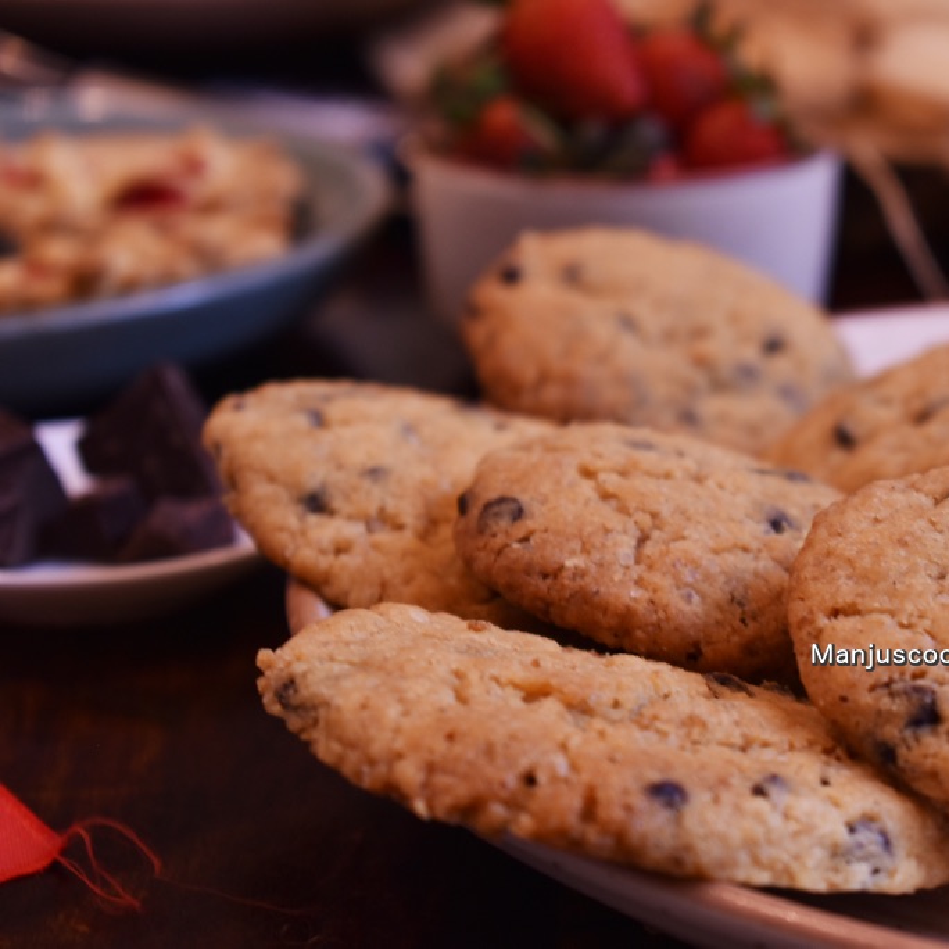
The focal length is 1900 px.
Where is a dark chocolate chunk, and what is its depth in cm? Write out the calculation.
Position in the image: (154, 436)
Opposite edges: (113, 401), (219, 494)
Apparent span = sqrt((219 - 113)^2 + (494 - 401)^2) = 141 px
True span ≈ 2.1 cm
Distance = focal length * true span / apparent span = 1900 * 2.1 / 141 = 28.3 cm
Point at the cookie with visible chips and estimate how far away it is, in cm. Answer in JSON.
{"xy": [598, 752], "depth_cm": 19.7}
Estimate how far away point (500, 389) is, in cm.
27.9
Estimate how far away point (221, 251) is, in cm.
35.5
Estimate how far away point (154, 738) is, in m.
0.25
